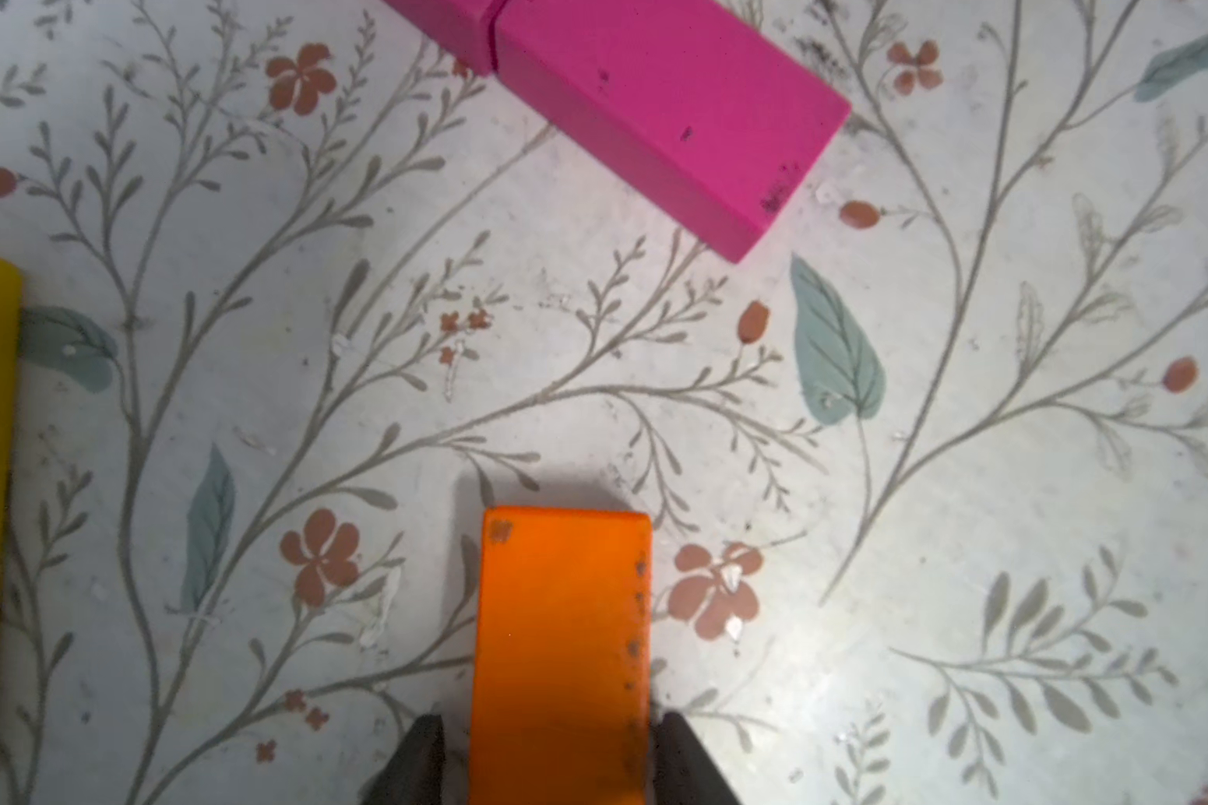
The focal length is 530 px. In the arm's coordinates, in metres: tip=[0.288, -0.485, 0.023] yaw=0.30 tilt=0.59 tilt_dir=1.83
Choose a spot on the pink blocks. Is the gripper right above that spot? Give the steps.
Pink blocks: at (657, 117)
Spot straight below the gripper: (547, 739)
Offset right in the image ≈ 0.019 m
Offset up in the image ≈ 0.101 m
Image right, in the arm's axes = (cos(yaw), sin(yaw)) = (cos(0.30), sin(0.30)) = (0.955, 0.296)
Image up, in the arm's axes = (-sin(yaw), cos(yaw)) = (-0.296, 0.955)
Move = offset right · image right + offset up · image up = 0.019 · (0.955, 0.296) + 0.101 · (-0.296, 0.955) = (-0.012, 0.102) m
New position = tip + move = (0.288, -0.485) + (-0.012, 0.102) = (0.276, -0.383) m
Distance to move = √((-0.012)² + 0.102²) = 0.103 m
Lined up (within 0.02 m)? 0.103 ≥ 0.02, so no
